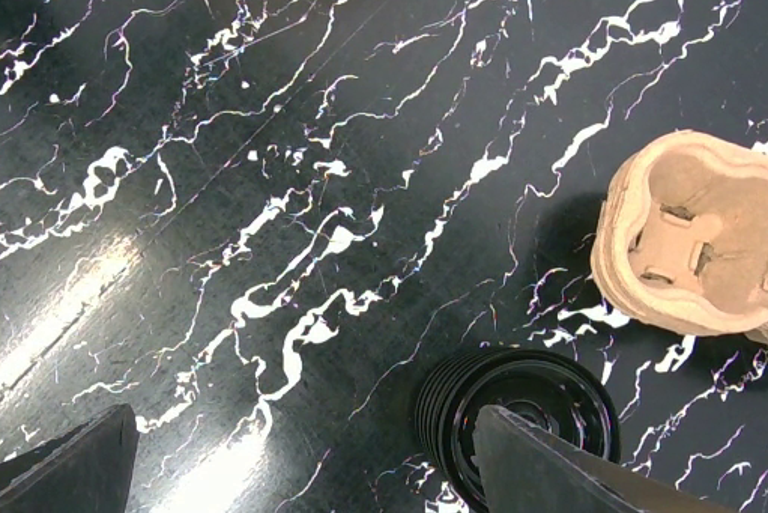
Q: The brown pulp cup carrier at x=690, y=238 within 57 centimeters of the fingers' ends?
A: yep
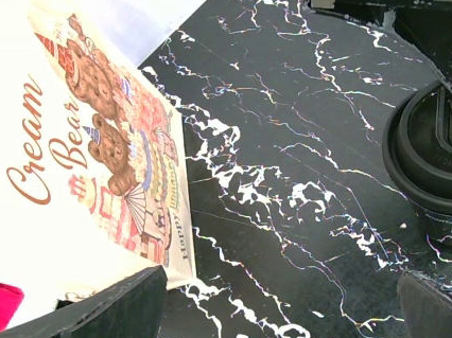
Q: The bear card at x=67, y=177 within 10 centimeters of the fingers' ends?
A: nope
